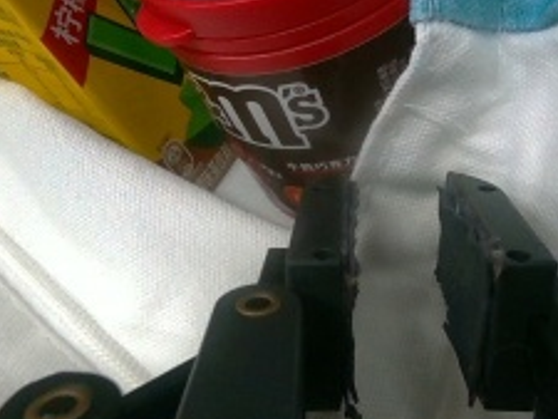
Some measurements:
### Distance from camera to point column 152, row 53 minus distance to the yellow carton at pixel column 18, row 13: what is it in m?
0.024

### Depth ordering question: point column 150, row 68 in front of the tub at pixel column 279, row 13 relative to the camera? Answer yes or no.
No.

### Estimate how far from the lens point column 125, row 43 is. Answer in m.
0.132

